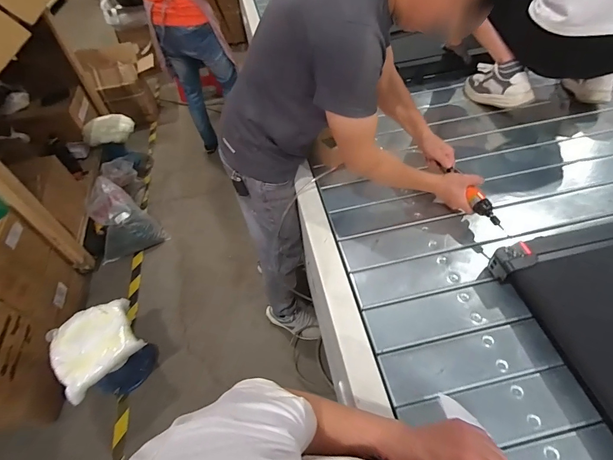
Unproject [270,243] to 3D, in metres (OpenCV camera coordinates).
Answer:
(-0.115, 0.044, 1.099)

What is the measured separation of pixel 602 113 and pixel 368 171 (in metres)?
1.022

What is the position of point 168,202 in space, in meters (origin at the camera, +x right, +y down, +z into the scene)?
(-0.810, -0.159, 1.990)

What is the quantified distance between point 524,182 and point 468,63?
0.606 metres

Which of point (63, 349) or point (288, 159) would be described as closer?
point (288, 159)

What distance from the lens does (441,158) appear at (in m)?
0.927

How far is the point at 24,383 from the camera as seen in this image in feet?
3.896

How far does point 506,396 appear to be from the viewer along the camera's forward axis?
2.081ft

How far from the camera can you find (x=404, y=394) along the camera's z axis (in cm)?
64.0

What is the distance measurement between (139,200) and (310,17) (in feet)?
6.346

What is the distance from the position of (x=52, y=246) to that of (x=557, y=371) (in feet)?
6.303

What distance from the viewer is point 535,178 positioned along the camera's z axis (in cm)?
103.5

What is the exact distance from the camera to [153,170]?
2.417 meters

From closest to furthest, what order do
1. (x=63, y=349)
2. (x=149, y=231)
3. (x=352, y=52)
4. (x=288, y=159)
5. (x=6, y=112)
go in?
(x=352, y=52) < (x=288, y=159) < (x=63, y=349) < (x=149, y=231) < (x=6, y=112)

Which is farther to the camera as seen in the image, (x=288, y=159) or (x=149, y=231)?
(x=149, y=231)

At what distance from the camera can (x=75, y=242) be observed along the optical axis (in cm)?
171.4

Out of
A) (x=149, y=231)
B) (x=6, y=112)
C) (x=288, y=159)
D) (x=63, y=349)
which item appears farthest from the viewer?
(x=6, y=112)

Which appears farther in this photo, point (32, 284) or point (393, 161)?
point (32, 284)

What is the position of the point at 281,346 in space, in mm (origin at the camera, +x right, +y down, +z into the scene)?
(-111, 514, 1495)

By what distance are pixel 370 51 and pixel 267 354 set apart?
126.6cm

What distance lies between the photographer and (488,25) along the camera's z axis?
3.786 ft

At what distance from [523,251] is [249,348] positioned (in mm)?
1170

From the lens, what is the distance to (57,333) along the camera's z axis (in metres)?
1.258
